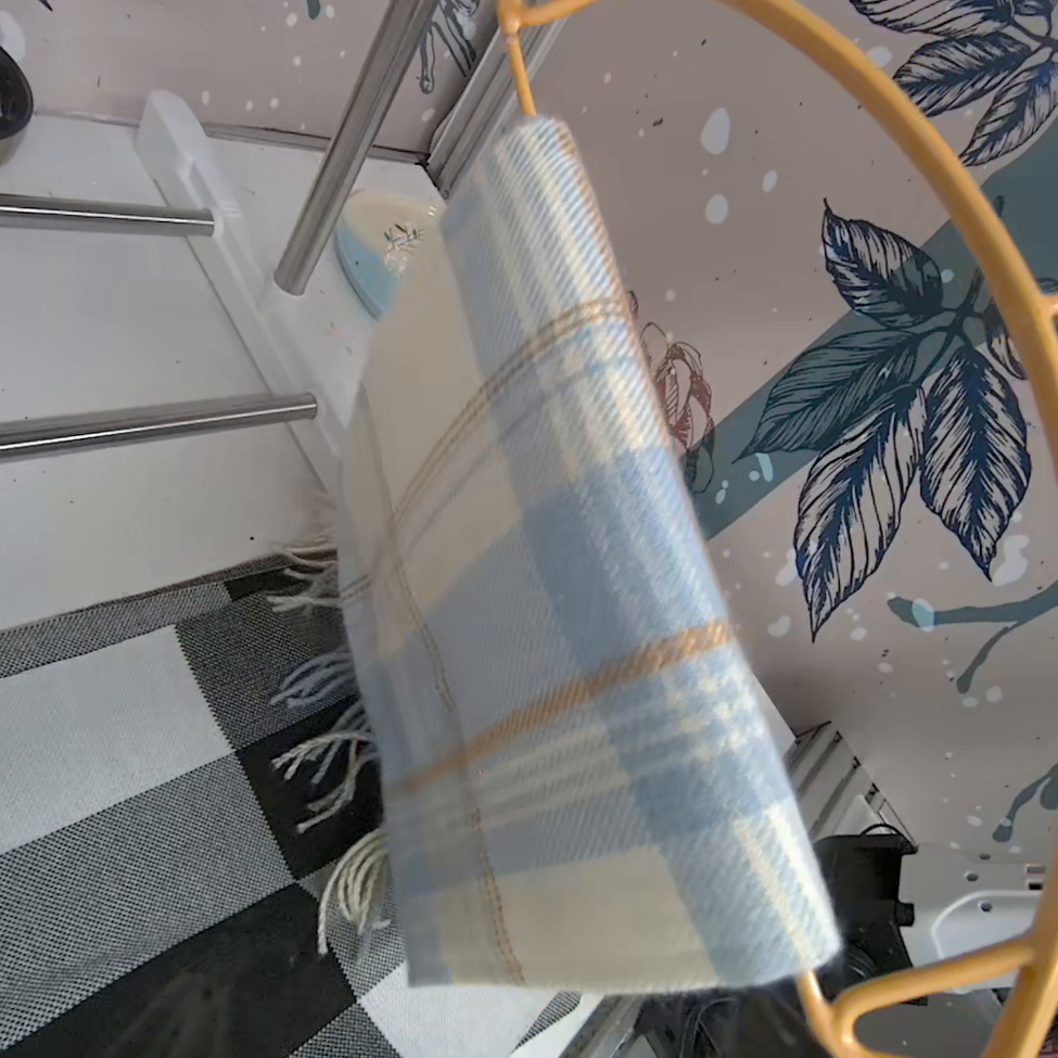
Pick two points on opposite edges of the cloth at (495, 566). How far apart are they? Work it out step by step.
True size ≈ 25.0 cm
Opposite edges: (402, 285), (637, 990)
Size in pixels = √((637 - 402)² + (990 - 285)²) = 743 px
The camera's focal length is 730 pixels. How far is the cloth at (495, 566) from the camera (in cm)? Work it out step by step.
Depth = focal length · true size / size in pixels = 730 · 25.0 / 743 = 24.6 cm
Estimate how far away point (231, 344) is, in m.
0.539
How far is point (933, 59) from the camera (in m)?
0.562
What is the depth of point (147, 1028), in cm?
8.8
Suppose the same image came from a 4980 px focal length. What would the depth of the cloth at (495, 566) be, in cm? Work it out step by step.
Depth = focal length · true size / size in pixels = 4980 · 25.0 / 743 = 167.6 cm
